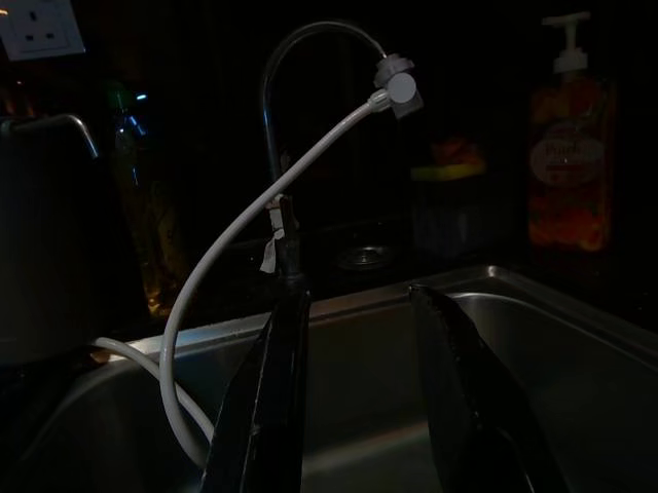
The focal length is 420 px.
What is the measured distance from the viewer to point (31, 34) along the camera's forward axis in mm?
481

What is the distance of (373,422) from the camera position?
0.545m

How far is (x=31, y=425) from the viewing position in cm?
36.3

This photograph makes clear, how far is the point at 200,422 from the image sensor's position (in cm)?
43.6

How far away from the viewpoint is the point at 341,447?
0.536 meters

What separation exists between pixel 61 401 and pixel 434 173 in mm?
501

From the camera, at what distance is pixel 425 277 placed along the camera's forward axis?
1.817 ft

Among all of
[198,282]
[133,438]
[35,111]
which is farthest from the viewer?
[35,111]

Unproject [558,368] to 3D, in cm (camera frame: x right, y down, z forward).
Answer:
(24.1, 13.6, 44.0)

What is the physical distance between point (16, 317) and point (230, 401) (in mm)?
452

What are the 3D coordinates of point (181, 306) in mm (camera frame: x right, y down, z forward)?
(-130, 58, 363)

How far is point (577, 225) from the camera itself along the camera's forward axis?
1.672ft

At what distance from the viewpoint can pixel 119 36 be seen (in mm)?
502

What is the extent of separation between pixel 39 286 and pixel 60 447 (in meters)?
0.153

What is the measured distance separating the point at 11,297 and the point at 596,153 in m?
0.642

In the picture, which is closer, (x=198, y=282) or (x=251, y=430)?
(x=251, y=430)

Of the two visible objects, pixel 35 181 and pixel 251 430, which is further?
pixel 35 181

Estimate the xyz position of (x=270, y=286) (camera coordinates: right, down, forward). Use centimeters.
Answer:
(-8.0, 6.2, 55.8)

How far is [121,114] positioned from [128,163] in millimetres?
57

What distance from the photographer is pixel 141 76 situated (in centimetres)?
51.5

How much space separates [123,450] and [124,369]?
0.083m

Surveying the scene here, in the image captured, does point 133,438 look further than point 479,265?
No

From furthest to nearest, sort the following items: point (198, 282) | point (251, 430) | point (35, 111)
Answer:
point (35, 111), point (198, 282), point (251, 430)
